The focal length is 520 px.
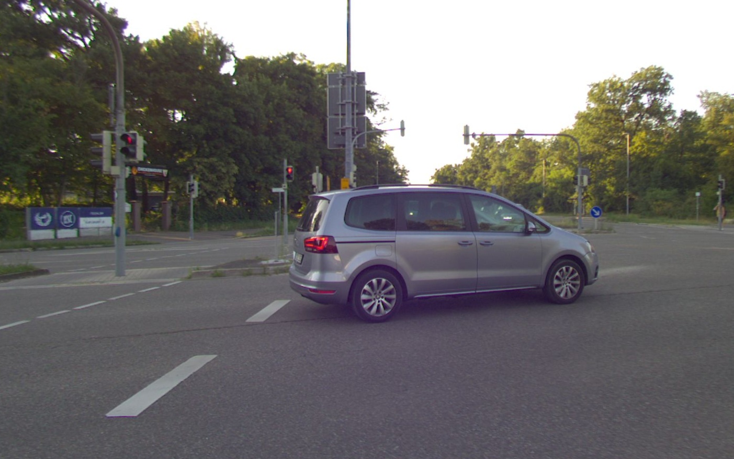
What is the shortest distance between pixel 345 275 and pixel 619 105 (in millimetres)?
68284

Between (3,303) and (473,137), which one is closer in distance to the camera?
(3,303)

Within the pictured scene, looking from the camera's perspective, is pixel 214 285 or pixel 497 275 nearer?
pixel 497 275

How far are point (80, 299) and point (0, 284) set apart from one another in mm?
3097

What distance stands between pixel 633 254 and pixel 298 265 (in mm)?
12286

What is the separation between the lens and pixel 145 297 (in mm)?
9140

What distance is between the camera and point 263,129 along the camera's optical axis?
46493mm

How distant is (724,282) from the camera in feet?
29.5

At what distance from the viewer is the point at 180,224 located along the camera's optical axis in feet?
118

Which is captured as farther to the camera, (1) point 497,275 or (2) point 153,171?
(2) point 153,171

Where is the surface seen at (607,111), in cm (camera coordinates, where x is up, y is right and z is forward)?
(1481, 3124, 6511)

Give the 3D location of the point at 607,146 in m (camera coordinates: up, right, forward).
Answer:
(10.42, 31.33, 65.43)

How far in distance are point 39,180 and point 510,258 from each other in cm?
3350

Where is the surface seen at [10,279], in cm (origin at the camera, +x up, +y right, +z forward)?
(-99, -731, 1134)

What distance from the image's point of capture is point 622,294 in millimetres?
8025

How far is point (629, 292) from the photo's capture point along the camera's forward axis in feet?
27.1

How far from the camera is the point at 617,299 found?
7762 mm

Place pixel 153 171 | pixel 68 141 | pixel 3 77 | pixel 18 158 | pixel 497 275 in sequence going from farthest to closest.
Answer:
pixel 153 171
pixel 68 141
pixel 3 77
pixel 18 158
pixel 497 275

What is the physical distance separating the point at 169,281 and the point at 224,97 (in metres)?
32.1

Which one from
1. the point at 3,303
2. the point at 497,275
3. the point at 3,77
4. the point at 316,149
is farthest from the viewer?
the point at 316,149

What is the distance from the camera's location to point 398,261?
657cm

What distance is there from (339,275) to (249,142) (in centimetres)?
3534

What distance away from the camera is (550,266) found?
7.49m
